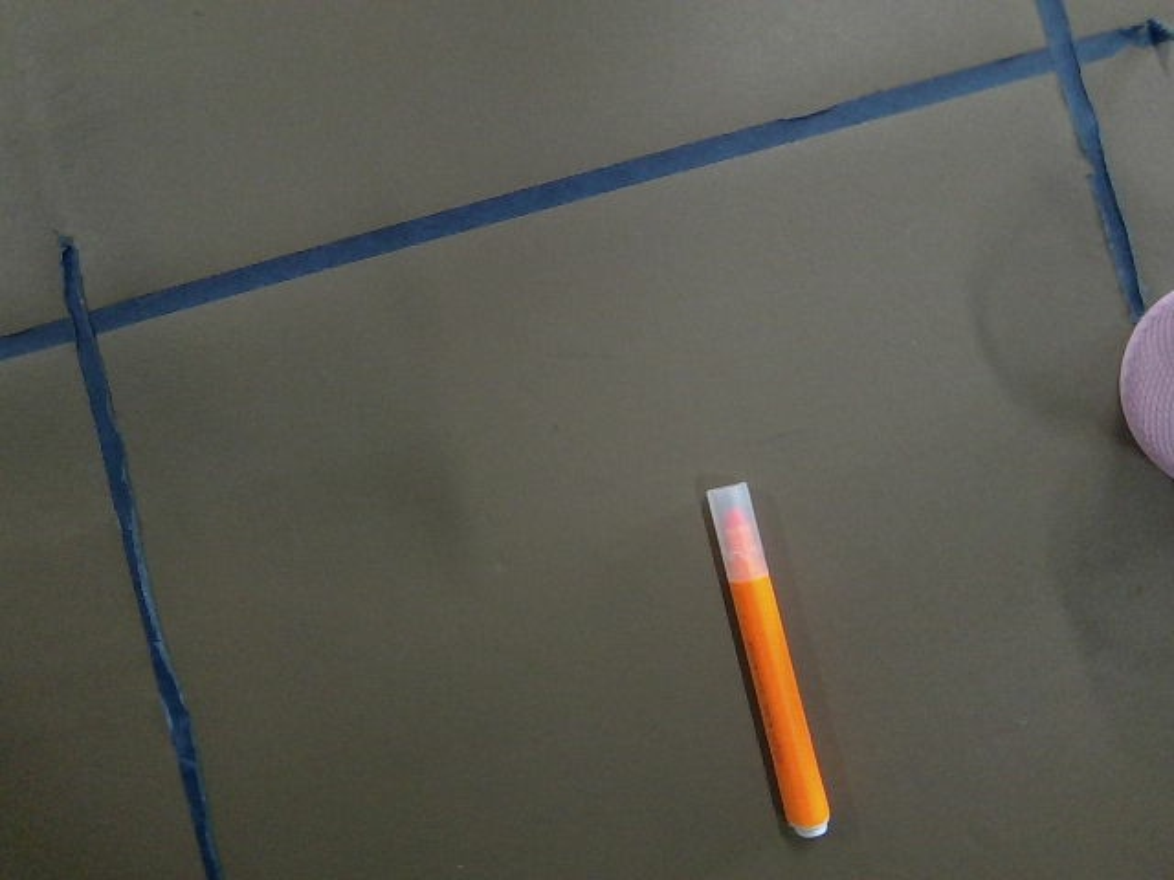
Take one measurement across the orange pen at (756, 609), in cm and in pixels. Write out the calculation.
Actual size ≈ 13.3 cm
Edge pixels: (726, 486), (813, 836)
Size in pixels = sqrt((813 - 726)^2 + (836 - 486)^2) = 361 px
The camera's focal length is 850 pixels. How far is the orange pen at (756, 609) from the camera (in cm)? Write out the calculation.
Depth = focal length * actual size / size in pixels = 850 * 13.3 / 361 = 31.3 cm
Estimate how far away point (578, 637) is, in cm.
33.0
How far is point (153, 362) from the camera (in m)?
0.342
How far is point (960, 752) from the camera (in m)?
0.320
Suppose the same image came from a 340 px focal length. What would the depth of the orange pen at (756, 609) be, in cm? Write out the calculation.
Depth = focal length * actual size / size in pixels = 340 * 13.3 / 361 = 12.5 cm
